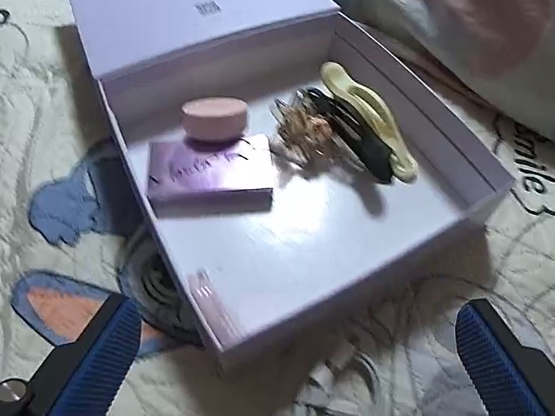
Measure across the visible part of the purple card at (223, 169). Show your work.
Physical size ≈ 9.0 cm
Endpoints: (148, 173), (274, 167)
Size in pixels = √((274 - 148)² + (173 - 167)²) = 126 px
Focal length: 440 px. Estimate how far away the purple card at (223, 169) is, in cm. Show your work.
Depth = focal length × physical size / size in pixels = 440 × 9.0 / 126 = 31.4 cm
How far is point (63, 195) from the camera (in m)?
0.293
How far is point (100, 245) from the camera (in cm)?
28.2
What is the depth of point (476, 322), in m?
0.099
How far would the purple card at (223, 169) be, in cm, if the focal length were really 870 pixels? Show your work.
Depth = focal length × physical size / size in pixels = 870 × 9.0 / 126 = 62.1 cm
